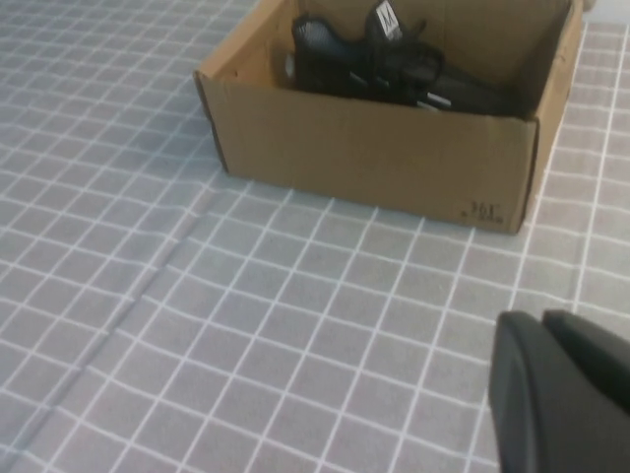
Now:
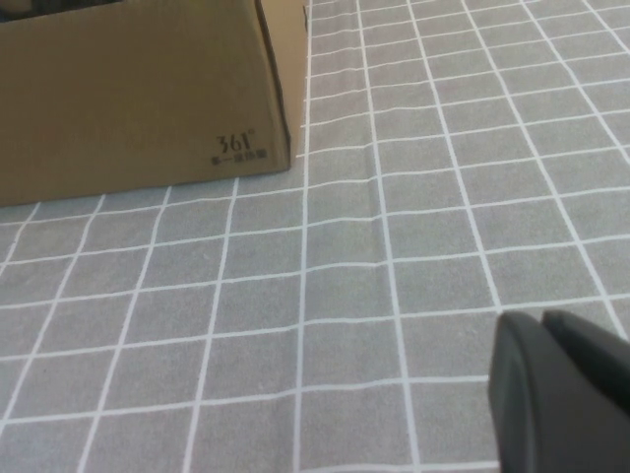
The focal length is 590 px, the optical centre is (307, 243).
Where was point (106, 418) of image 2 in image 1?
[364, 374]
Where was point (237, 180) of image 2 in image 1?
[474, 229]
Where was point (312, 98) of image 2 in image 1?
[551, 170]
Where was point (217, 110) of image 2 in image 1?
[479, 188]
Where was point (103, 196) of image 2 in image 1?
[377, 209]
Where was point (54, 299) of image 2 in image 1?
[339, 280]
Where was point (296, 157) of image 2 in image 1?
[524, 224]
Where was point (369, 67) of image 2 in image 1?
[607, 155]
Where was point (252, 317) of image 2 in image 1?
[463, 345]
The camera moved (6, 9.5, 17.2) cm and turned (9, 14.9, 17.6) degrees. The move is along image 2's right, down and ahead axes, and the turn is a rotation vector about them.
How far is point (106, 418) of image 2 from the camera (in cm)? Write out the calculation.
Same point in image 1: (364, 374)
Lens distortion: small
With the camera's turn undone = (364, 374) rotated by (-9, -14.9, -17.6) degrees = (265, 474)
Shift in x = 265 - 106 = 159 px
Pixels from centre = 265 - 307 = -42 px
Depth = (focal length × move right - pixels from centre × move ahead) / shift = (590 × 6 - (-42) × 17.2) / 159 = (3540 - (-722.4)) / 159 = 4262.4 / 159 = 26.8 cm
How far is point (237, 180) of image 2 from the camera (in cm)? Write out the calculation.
Same point in image 1: (474, 229)
Lens distortion: small
With the camera's turn undone = (474, 229) rotated by (-9, -14.9, -17.6) degrees = (321, 295)
Shift in y = 295 - 180 = 115 px
Pixels from centre = 295 - 243 = 52 px
Depth = (focal length × move down - pixels from centre × move ahead) / shift = (590 × 9.5 - 52 × 17.2) / 115 = (5605 - 894.4) / 115 = 4710.6 / 115 = 41.0 cm
